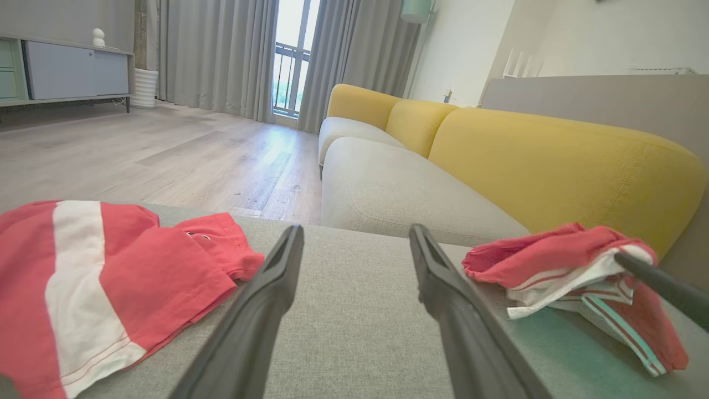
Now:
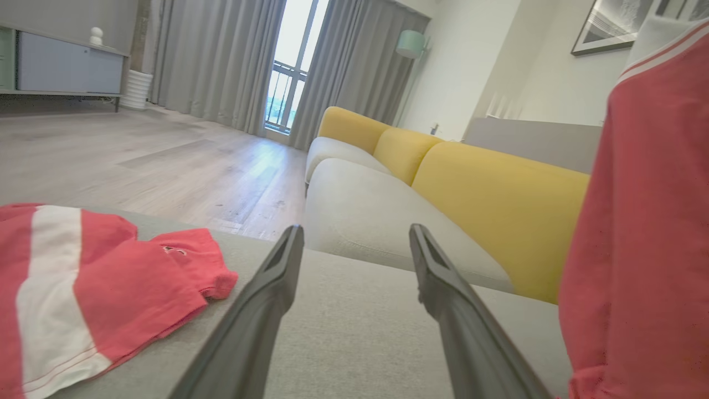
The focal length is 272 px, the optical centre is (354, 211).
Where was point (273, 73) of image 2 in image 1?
[276, 56]
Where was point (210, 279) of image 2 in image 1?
[236, 261]
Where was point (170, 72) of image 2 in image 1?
[174, 67]
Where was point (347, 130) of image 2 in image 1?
[356, 107]
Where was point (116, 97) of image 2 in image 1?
[126, 98]
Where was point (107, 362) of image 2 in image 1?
[142, 351]
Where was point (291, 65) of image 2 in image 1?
[293, 46]
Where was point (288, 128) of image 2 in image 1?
[296, 112]
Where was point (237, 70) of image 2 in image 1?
[240, 56]
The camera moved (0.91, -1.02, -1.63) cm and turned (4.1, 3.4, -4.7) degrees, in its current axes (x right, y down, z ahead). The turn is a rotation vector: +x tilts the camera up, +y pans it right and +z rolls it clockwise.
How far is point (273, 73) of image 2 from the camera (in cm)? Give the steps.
Same point in image 1: (276, 56)
Lens distortion: small
With the camera's turn undone = (276, 56) rotated by (-4.1, -3.4, 4.7) degrees = (274, 72)
Disparity in x = 274 − 273 = 1 px, too small to triangulate
Estimated depth ≈ 338.0 cm
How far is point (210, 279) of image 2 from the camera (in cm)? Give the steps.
Same point in image 1: (236, 261)
Lens distortion: small
With the camera's turn undone = (236, 261) rotated by (-4.1, -3.4, 4.7) degrees = (210, 272)
Disparity in y = 272 − 279 = -7 px, too small to triangulate
Estimated depth ≈ 25.4 cm
